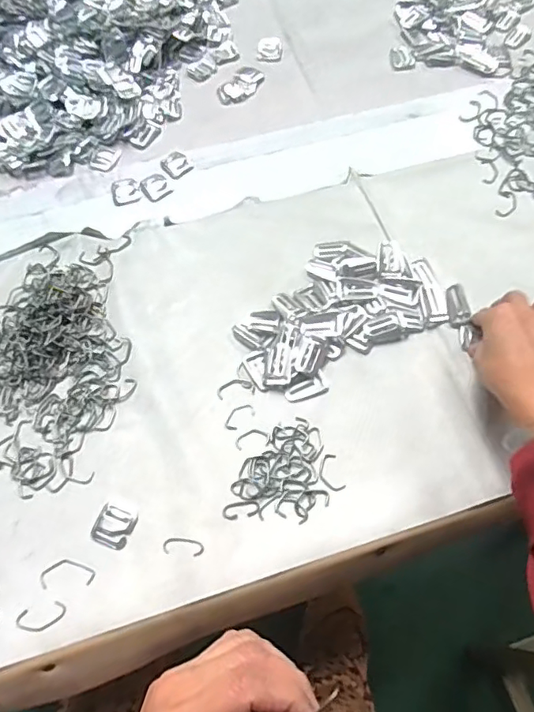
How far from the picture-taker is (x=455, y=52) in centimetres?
69.3

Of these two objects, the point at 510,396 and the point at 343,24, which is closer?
the point at 510,396

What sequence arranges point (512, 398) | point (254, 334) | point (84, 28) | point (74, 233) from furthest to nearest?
1. point (84, 28)
2. point (74, 233)
3. point (254, 334)
4. point (512, 398)

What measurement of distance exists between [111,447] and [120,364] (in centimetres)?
8.3

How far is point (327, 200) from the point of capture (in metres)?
0.597

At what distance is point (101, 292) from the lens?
21.73 inches

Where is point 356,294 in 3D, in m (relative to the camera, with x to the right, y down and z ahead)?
(0.090, -0.062, 0.532)

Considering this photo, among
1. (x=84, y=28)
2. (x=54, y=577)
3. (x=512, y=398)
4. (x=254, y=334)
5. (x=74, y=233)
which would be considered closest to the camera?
(x=512, y=398)

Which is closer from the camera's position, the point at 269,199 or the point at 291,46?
the point at 269,199

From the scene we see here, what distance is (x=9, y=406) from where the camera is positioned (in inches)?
19.56

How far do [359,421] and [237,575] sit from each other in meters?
0.167

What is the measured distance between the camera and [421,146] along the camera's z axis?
0.627 meters

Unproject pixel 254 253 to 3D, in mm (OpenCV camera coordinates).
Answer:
(-13, -110, 566)

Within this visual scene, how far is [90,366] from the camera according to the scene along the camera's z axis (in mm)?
512

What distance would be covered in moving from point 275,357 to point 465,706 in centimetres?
92.1

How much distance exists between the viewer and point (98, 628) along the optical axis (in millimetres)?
406

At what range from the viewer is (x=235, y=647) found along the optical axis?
0.281 m

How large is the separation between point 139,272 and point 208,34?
0.397 m

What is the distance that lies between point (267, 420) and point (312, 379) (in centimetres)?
5.7

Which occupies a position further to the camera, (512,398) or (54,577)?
(54,577)

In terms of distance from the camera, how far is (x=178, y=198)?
0.613 metres

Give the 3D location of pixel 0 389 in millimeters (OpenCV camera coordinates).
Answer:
(-254, 32, 504)

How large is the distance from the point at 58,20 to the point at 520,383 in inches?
27.65
